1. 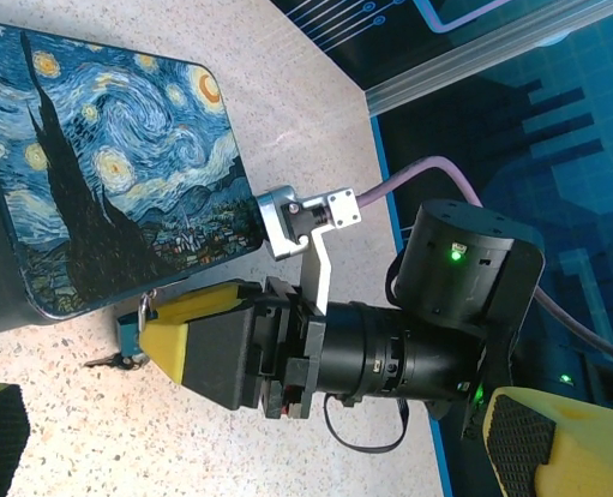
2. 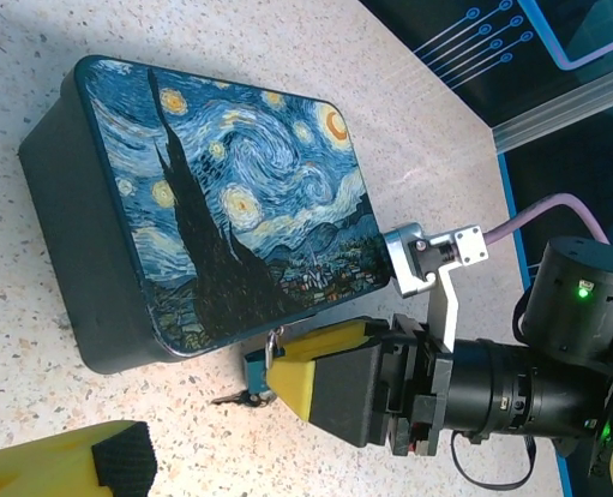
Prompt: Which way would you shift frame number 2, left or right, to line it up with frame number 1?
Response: left

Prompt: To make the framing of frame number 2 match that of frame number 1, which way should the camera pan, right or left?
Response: right

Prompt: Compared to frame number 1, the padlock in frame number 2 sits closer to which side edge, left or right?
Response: right

